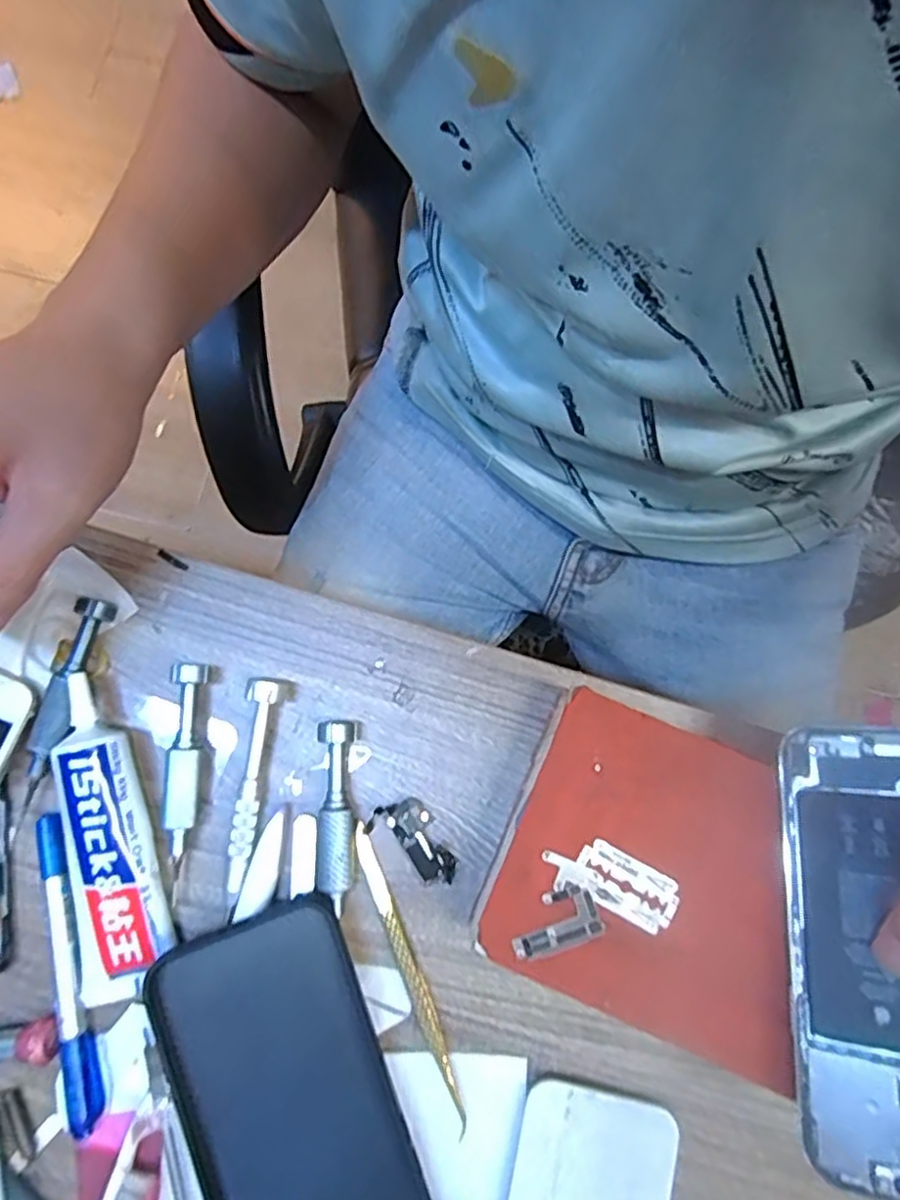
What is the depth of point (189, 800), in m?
0.293
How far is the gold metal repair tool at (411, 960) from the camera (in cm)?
29.2
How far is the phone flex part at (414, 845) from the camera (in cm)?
30.0
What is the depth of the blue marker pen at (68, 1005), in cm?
28.8
